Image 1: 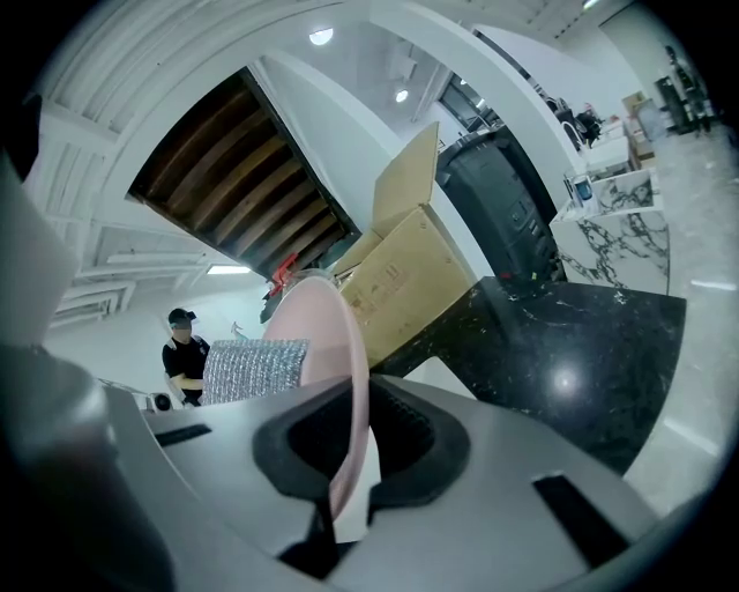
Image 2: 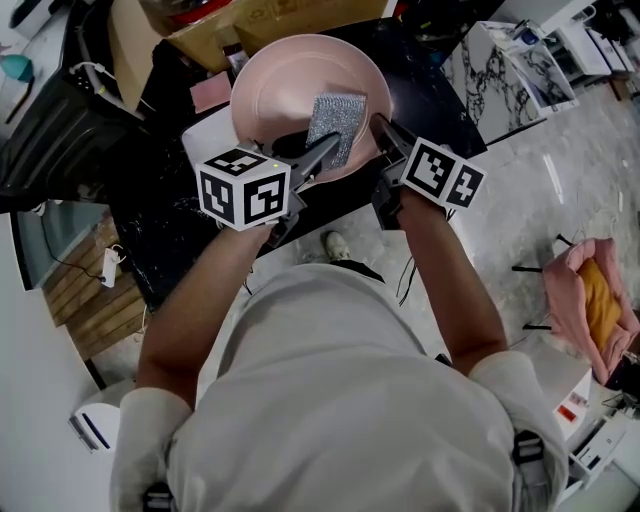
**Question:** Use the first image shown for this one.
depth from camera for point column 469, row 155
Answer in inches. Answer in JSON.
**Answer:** {"answer_in": 26.6}

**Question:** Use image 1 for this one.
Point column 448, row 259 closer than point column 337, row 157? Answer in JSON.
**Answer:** {"answer": true}

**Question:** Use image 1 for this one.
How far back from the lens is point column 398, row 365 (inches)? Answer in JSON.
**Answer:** {"answer_in": 17.3}

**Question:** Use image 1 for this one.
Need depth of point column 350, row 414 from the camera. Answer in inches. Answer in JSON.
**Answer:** {"answer_in": 3.6}

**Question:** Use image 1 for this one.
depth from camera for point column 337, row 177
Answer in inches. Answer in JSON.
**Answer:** {"answer_in": 57.6}

